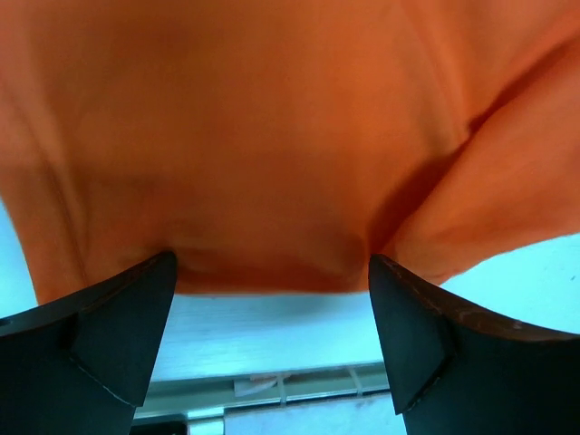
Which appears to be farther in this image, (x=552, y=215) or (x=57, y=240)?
(x=552, y=215)

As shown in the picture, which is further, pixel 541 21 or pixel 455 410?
pixel 541 21

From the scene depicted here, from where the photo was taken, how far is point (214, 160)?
0.127 metres

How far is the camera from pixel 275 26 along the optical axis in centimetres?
10.6

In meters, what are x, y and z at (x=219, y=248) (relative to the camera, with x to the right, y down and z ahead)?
(-0.026, 0.012, 0.149)

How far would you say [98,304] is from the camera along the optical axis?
0.091 meters

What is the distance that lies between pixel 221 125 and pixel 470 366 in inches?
3.87

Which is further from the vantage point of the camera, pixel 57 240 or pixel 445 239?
pixel 445 239

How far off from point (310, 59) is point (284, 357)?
0.160 metres

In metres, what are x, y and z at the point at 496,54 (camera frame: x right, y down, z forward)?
(0.074, -0.058, 0.122)

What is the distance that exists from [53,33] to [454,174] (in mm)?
144

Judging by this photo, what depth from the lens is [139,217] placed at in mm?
135

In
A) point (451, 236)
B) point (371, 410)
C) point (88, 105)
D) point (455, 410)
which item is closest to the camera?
point (455, 410)

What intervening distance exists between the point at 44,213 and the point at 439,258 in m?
0.162

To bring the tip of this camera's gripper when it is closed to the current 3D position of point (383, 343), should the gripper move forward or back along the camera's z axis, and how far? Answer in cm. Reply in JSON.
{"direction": "back", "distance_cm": 2.3}

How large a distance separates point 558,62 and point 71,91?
6.42 inches

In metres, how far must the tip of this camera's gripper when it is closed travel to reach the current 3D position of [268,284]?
0.017

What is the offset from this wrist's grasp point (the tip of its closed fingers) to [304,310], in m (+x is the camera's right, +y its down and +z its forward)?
(0.017, 0.030, 0.035)

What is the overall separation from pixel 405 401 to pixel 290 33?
115 millimetres

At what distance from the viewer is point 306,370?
0.219 meters

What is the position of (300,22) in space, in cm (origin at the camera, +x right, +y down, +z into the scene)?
(0.5, -6.0, 10.6)

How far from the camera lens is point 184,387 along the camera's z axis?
0.209 metres

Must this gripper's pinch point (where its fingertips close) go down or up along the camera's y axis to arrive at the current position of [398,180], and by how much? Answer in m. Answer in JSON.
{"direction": "up", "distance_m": 0.033}

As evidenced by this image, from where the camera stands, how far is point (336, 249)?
158 mm

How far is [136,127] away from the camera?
0.116m

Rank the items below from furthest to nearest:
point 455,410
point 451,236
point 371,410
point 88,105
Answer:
point 371,410
point 451,236
point 88,105
point 455,410

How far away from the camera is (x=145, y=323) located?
0.119m
